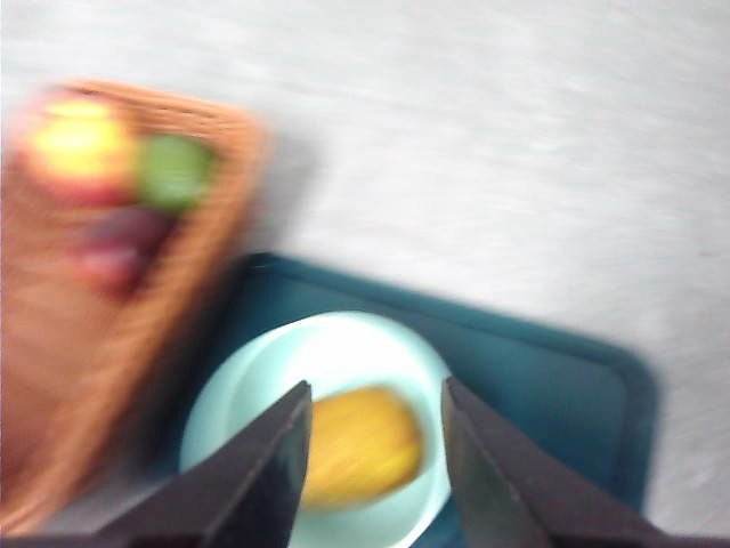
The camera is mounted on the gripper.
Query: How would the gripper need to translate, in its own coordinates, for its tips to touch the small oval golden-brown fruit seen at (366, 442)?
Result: 0.004 meters to the left; 0.093 meters down; 0.097 meters forward
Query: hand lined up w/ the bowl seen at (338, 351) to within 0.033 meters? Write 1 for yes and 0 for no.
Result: 0
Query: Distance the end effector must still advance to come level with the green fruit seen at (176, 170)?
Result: 0.213 meters
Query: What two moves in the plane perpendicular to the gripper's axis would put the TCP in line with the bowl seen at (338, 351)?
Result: 0.020 meters to the left; 0.067 meters down
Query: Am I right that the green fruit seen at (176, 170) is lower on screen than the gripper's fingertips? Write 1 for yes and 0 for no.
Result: 0
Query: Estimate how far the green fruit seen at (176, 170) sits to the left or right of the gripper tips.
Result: 0.122 meters to the left
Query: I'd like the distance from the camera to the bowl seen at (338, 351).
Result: 0.276 meters
